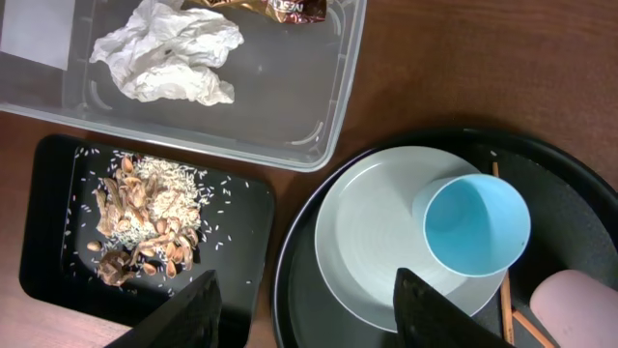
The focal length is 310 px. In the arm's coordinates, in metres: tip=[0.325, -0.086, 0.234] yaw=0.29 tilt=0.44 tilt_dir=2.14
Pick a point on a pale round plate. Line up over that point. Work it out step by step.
Pale round plate: at (377, 232)
Spot straight below the gripper: (337, 200)
Error right in the image ≈ 0.042 m
Error up in the image ≈ -0.034 m
Image right, in the arm's axes = (cos(yaw), sin(yaw)) = (cos(0.29), sin(0.29)) = (0.958, 0.286)
Image up, in the arm's axes = (-sin(yaw), cos(yaw)) = (-0.286, 0.958)
Move = error right × image right + error up × image up = 0.042 × (0.958, 0.286) + (-0.034) × (-0.286, 0.958) = (0.050, -0.021) m
New position = tip + move = (0.325, -0.086) + (0.050, -0.021) = (0.375, -0.107) m
Distance to move = √(0.050² + (-0.021)²) = 0.054 m
Lined up to begin with (within 0.02 m)? 0.054 ≥ 0.02, so no
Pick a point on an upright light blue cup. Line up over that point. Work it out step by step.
Upright light blue cup: at (475, 224)
Spot straight below the gripper: (337, 200)
Error right in the image ≈ 0.131 m
Error up in the image ≈ -0.018 m
Image right, in the arm's axes = (cos(yaw), sin(yaw)) = (cos(0.29), sin(0.29)) = (0.958, 0.286)
Image up, in the arm's axes = (-sin(yaw), cos(yaw)) = (-0.286, 0.958)
Move = error right × image right + error up × image up = 0.131 × (0.958, 0.286) + (-0.018) × (-0.286, 0.958) = (0.131, 0.020) m
New position = tip + move = (0.325, -0.086) + (0.131, 0.020) = (0.456, -0.066) m
Distance to move = √(0.131² + 0.020²) = 0.133 m
Lined up to begin with (within 0.02 m)? 0.133 ≥ 0.02, so no
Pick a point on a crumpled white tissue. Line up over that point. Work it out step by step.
Crumpled white tissue: at (165, 62)
Spot straight below the gripper: (337, 200)
Error right in the image ≈ -0.166 m
Error up in the image ≈ 0.135 m
Image right, in the arm's axes = (cos(yaw), sin(yaw)) = (cos(0.29), sin(0.29)) = (0.958, 0.286)
Image up, in the arm's axes = (-sin(yaw), cos(yaw)) = (-0.286, 0.958)
Move = error right × image right + error up × image up = -0.166 × (0.958, 0.286) + 0.135 × (-0.286, 0.958) = (-0.198, 0.082) m
New position = tip + move = (0.325, -0.086) + (-0.198, 0.082) = (0.127, -0.004) m
Distance to move = √((-0.198)² + 0.082²) = 0.214 m
Lined up to begin with (within 0.02 m)? 0.214 ≥ 0.02, so no
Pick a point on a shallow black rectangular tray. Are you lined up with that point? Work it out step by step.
Shallow black rectangular tray: at (58, 194)
Spot straight below the gripper: (337, 200)
Error right in the image ≈ -0.327 m
Error up in the image ≈ -0.001 m
Image right, in the arm's axes = (cos(yaw), sin(yaw)) = (cos(0.29), sin(0.29)) = (0.958, 0.286)
Image up, in the arm's axes = (-sin(yaw), cos(yaw)) = (-0.286, 0.958)
Move = error right × image right + error up × image up = -0.327 × (0.958, 0.286) + (-0.001) × (-0.286, 0.958) = (-0.313, -0.094) m
New position = tip + move = (0.325, -0.086) + (-0.313, -0.094) = (0.012, -0.180) m
Distance to move = √((-0.313)² + (-0.094)²) = 0.327 m
Lined up (within 0.02 m)? 0.327 ≥ 0.02, so no
